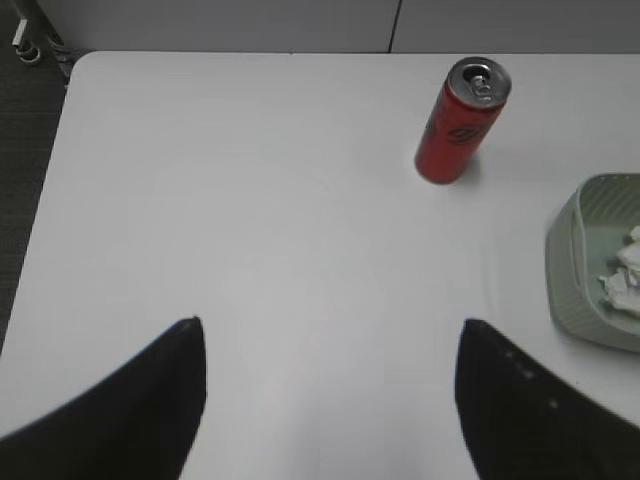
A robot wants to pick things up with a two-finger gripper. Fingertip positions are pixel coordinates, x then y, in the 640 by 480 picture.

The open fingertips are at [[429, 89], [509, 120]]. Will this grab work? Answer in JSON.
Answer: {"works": true}

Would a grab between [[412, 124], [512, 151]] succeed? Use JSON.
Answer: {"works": false, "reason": "slips"}

